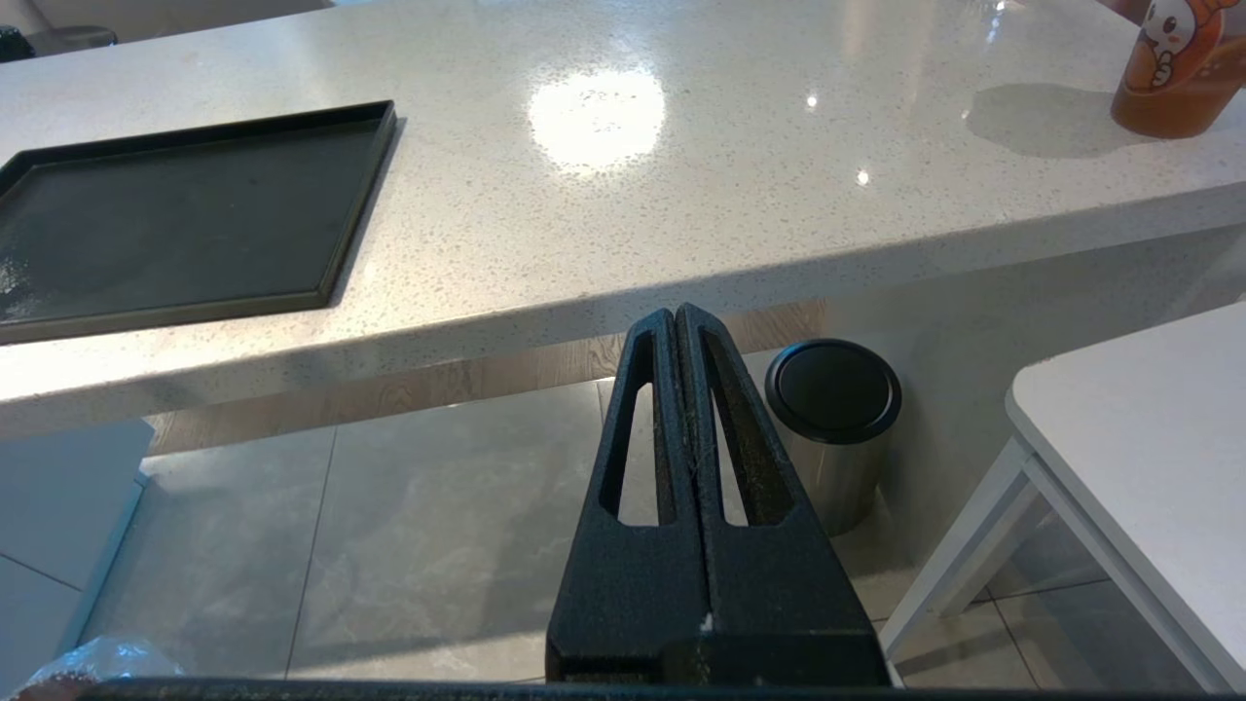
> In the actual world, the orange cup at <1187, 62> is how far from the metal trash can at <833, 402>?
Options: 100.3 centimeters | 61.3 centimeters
61.3 centimeters
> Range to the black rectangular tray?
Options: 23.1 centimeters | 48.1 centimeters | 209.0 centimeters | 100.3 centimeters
48.1 centimeters
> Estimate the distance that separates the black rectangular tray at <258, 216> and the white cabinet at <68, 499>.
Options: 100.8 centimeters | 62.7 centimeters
100.8 centimeters
